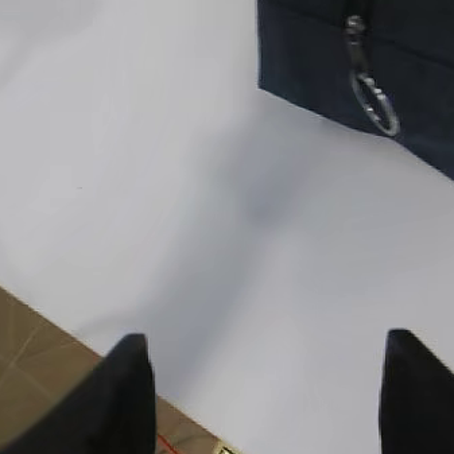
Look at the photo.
The straight-line distance between the gripper tips and the bag at (x=437, y=46) is 148 mm.
